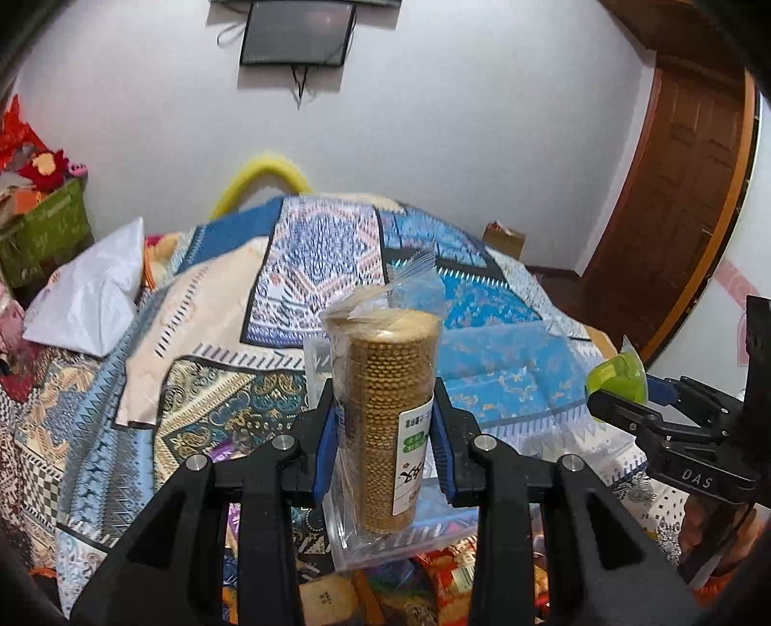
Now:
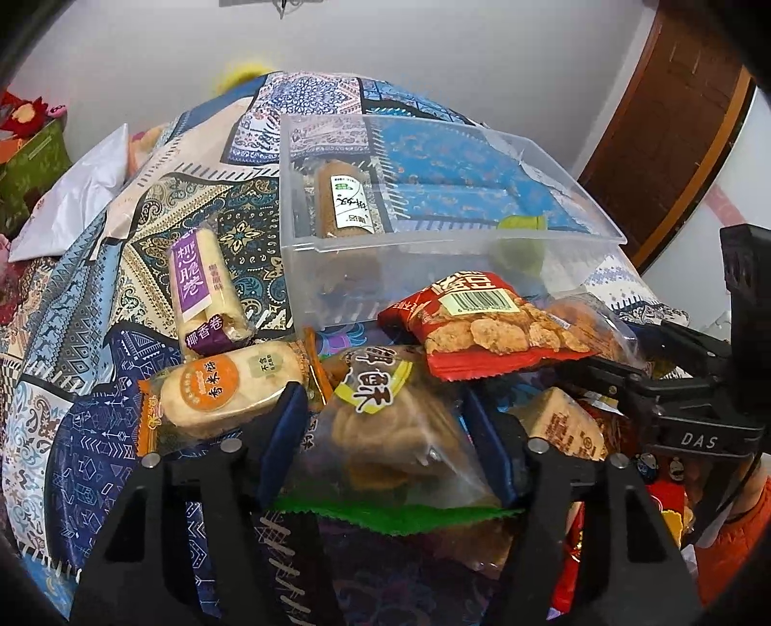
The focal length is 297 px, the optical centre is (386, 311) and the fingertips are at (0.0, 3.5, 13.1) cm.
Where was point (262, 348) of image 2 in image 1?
[318, 584]
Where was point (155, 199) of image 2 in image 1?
[178, 386]
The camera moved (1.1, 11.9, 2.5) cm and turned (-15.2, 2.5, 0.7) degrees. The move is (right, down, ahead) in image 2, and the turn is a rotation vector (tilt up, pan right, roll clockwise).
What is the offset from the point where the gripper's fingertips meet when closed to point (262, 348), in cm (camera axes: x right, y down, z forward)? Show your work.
In image 1: (318, 584)
Lens distortion: too large to triangulate
Depth ≈ 13.0 cm
Right of the camera ≈ -5.8 cm
Down from the camera ≈ 1.7 cm
From the fingertips = (right, down, depth) − fingertips = (-5.8, 1.7, 13.0) − (0.0, 3.5, 13.1) = (-5.8, -1.8, -0.1) cm
Would the fingertips close on that exact spot? no
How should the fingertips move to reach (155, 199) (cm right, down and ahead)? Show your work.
In image 1: (178, 386)
Lens distortion: too large to triangulate
Depth ≈ 20.2 cm
Right of the camera ≈ -21.8 cm
Down from the camera ≈ -10.6 cm
From the fingertips = (right, down, depth) − fingertips = (-21.8, -10.6, 20.2) − (0.0, 3.5, 13.1) = (-21.8, -14.1, 7.1) cm
Would the fingertips close on that exact spot? no
